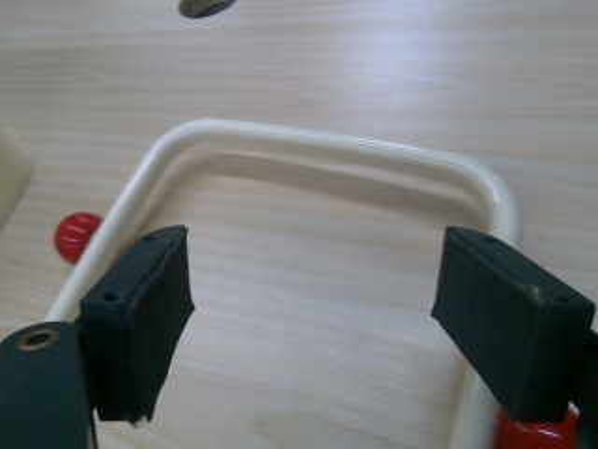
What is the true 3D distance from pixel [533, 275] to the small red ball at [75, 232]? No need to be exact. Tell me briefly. As the crow flies, pixel [533, 275] to the small red ball at [75, 232] is 7 inches.
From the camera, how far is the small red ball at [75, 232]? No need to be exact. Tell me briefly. The distance from the camera to the small red ball at [75, 232] is 7 inches.
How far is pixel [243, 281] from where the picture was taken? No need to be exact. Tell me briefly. Measured from the camera, pixel [243, 281] is 7 inches away.
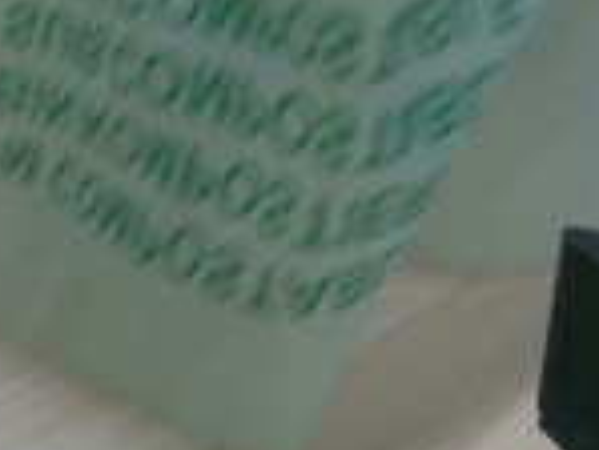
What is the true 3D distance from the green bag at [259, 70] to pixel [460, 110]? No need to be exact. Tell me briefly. As the crow flies, the green bag at [259, 70] to pixel [460, 110] is 1 inch.
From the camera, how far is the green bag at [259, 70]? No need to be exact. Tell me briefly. The distance from the camera to the green bag at [259, 70] is 5 inches.
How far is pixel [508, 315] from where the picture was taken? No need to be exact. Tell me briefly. Measured from the camera, pixel [508, 315] is 8 inches away.
